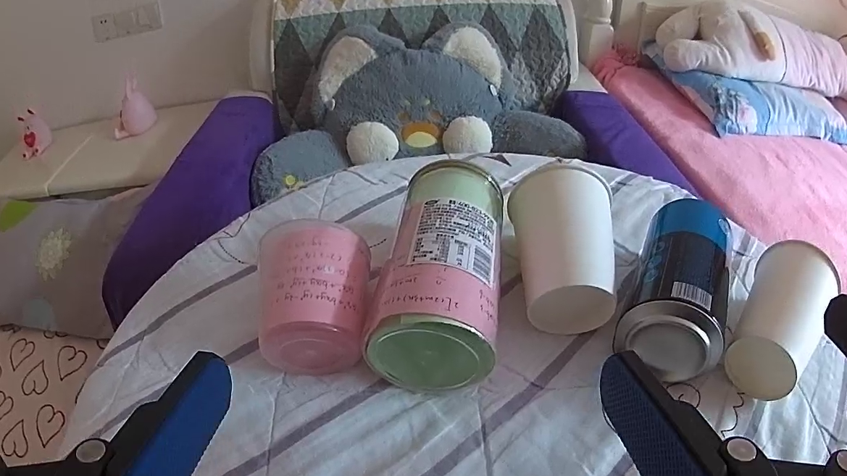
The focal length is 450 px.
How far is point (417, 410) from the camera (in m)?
0.219
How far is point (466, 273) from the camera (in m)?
0.214
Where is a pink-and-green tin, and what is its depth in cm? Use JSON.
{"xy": [440, 282], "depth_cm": 20.6}
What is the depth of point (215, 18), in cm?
101.6
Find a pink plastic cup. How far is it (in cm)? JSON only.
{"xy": [314, 303], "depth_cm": 21.4}
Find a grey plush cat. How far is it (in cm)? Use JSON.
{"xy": [414, 105], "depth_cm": 81.3}
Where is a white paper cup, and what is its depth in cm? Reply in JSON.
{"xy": [563, 248], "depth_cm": 23.7}
